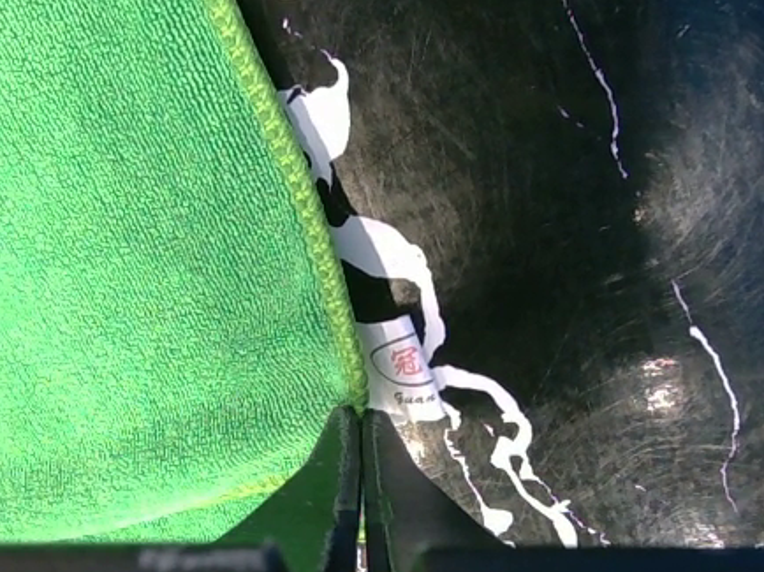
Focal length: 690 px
The breadth of the small white label is about 1.3 cm.
The distance from the small white label at 404,388 to the green towel at 74,314 is 8.1 cm.
